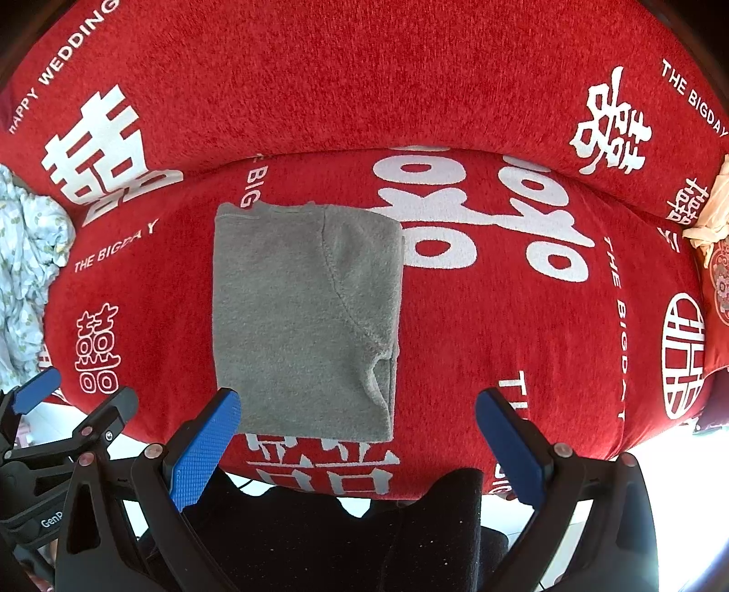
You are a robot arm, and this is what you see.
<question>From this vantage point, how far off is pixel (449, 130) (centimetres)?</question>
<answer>About 31 cm.</answer>
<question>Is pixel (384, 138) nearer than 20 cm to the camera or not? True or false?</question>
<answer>false</answer>
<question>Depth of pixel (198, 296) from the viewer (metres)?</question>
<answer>Maybe 0.37 m.</answer>
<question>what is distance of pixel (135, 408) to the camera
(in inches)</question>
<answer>Depth: 5 in.</answer>
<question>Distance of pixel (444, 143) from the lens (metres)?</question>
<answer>Maybe 0.35 m.</answer>
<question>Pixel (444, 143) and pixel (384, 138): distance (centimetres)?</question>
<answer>Approximately 9 cm.</answer>
